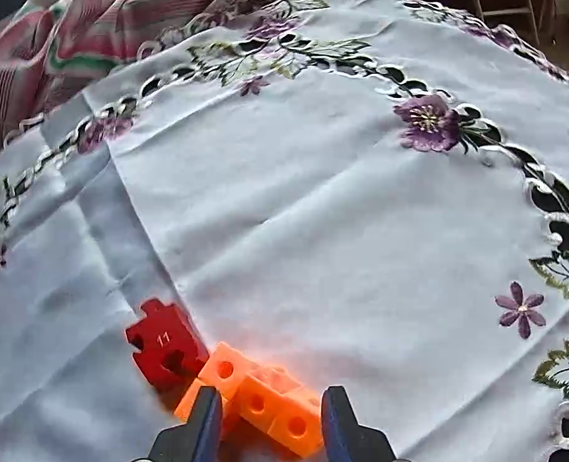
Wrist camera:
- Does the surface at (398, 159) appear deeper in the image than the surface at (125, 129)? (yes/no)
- no
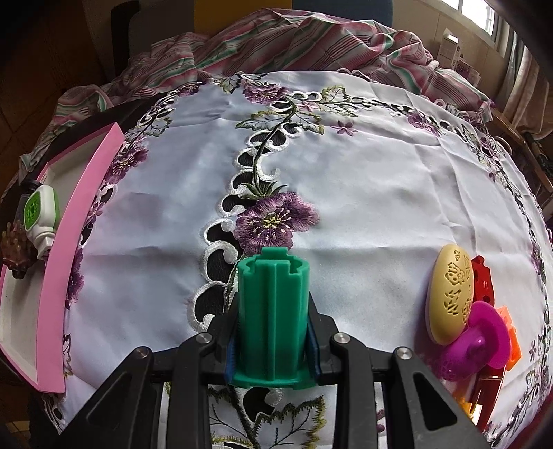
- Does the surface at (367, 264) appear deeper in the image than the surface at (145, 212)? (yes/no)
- no
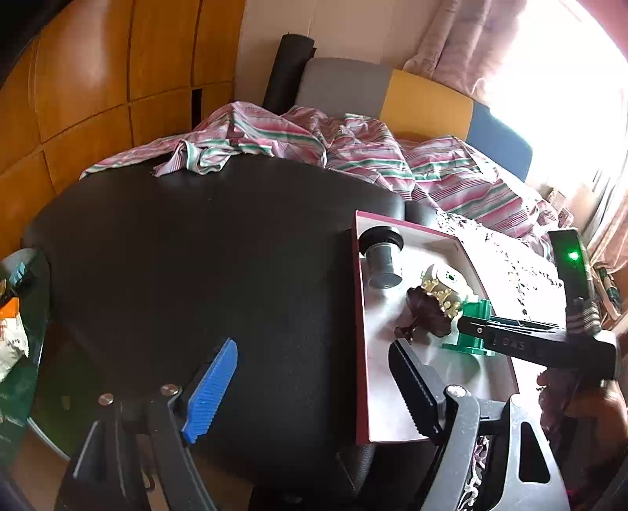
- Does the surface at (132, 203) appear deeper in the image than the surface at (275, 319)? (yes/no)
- yes
